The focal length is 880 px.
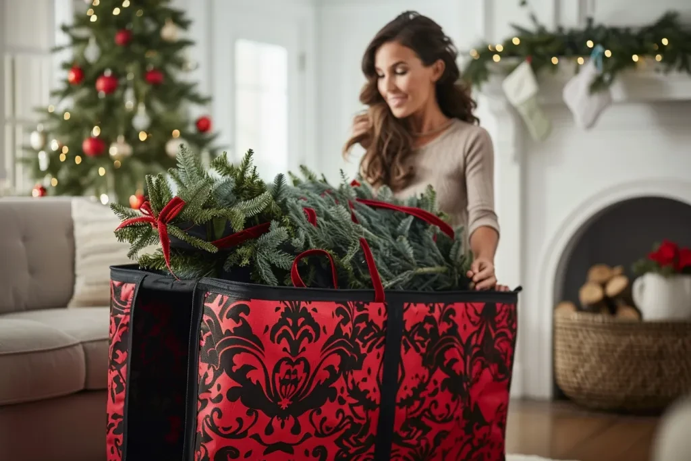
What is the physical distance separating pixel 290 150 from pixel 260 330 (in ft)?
16.0

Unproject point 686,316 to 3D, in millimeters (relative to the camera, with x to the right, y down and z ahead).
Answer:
(1548, 392, 3992)

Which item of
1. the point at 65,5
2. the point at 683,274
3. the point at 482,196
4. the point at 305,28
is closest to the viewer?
the point at 482,196

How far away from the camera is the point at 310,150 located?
625 centimetres

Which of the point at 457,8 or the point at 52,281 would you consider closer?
the point at 52,281

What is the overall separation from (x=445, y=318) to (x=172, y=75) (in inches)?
144

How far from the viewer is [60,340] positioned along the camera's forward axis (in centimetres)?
247

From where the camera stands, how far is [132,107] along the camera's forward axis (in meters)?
4.77

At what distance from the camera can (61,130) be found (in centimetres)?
461

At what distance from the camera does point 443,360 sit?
1.52 m

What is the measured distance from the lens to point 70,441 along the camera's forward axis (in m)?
2.49

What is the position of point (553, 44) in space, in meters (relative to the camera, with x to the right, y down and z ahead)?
(0.96, -0.85, 4.04)

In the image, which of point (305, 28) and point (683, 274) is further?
point (305, 28)

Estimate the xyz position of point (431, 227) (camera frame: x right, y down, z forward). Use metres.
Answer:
(0.16, -0.01, 1.65)

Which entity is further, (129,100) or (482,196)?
(129,100)

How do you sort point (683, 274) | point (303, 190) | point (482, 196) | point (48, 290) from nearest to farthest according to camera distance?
1. point (303, 190)
2. point (482, 196)
3. point (48, 290)
4. point (683, 274)

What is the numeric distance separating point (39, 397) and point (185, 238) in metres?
1.22

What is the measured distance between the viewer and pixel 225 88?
557cm

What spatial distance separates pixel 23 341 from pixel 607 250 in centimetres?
323

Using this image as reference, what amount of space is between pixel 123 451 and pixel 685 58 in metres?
3.16

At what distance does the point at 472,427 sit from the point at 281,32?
15.7 ft

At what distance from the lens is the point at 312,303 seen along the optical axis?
1366 mm

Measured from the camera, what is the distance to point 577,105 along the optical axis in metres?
3.97
